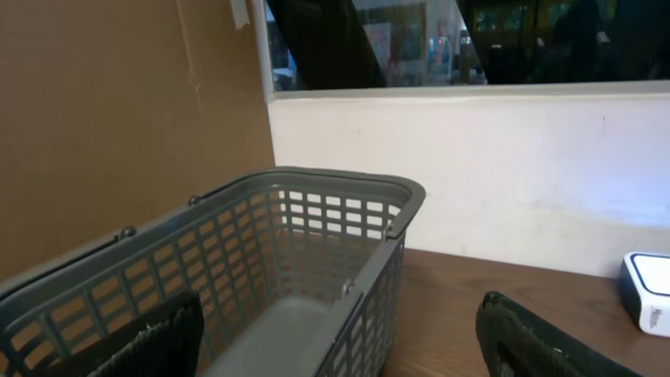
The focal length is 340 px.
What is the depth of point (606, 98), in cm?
59.2
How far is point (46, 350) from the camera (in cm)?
31.4
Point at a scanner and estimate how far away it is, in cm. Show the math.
Position in the image: (647, 293)
Edges: (643, 252), (643, 331)
Apparent span = 331 − 252 = 79 px
Actual span ≈ 13.8 cm
Depth = focal length × actual span / apparent span = 340 × 13.8 / 79 = 59.4 cm
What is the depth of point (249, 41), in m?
0.76
